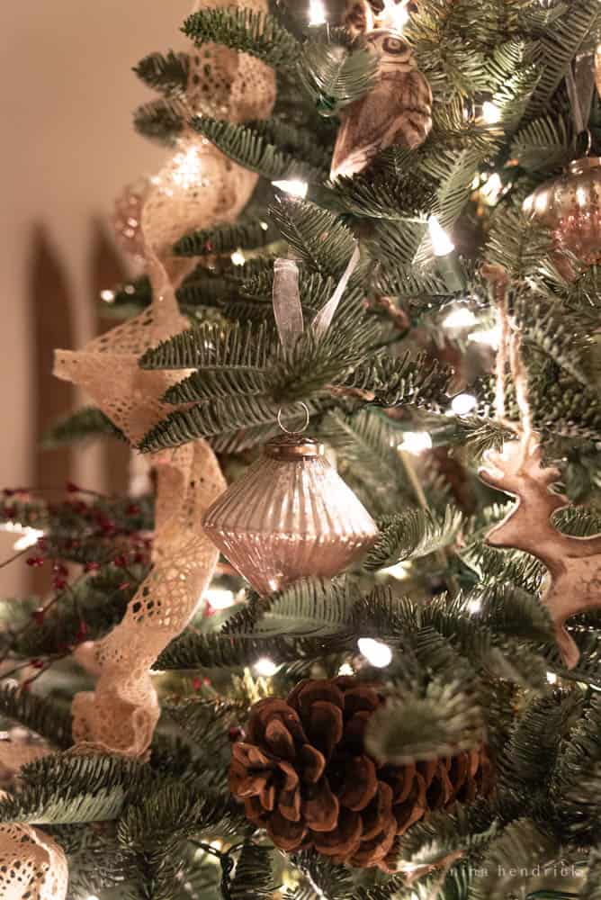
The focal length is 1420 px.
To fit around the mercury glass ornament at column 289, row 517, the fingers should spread 7.0cm.
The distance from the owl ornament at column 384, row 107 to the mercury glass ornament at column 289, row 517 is 19.8cm.
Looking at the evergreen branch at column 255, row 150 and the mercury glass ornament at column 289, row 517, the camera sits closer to the mercury glass ornament.
